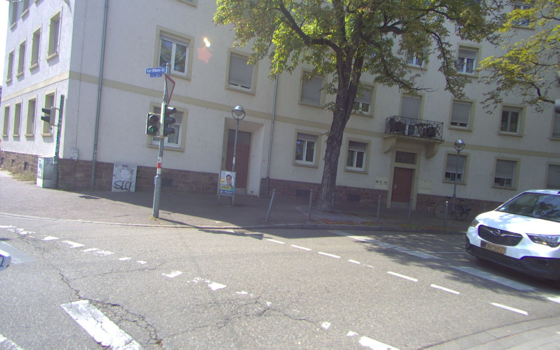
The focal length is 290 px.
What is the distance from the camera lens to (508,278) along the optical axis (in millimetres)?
5580

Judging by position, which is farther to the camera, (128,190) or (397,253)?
(128,190)

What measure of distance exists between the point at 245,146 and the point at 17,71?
12603mm

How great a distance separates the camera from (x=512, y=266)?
5.42 m

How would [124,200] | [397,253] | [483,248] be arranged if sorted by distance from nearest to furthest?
1. [483,248]
2. [397,253]
3. [124,200]

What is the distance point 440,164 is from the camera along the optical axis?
1675 cm

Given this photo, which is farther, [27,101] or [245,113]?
[27,101]

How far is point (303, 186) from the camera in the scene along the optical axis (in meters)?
15.0

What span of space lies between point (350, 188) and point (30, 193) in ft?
44.4

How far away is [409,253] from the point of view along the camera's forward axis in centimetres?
674

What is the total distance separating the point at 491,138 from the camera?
55.4ft

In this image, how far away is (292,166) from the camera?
48.4 feet

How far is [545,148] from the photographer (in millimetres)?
16827

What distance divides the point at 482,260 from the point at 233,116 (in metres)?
8.76

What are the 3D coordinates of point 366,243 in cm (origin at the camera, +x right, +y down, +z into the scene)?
(220, 151, 745)

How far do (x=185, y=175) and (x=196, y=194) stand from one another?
956mm

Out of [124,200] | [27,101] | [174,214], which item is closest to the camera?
[174,214]

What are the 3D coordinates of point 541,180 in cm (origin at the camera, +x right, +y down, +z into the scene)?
(1526, -15, 1689)

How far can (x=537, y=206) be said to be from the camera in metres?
7.06

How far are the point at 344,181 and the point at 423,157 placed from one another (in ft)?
16.6

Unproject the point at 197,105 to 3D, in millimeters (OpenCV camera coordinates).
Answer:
(-3681, -3292, 12657)

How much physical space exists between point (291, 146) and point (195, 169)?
4909mm

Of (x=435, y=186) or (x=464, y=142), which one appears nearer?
(x=464, y=142)
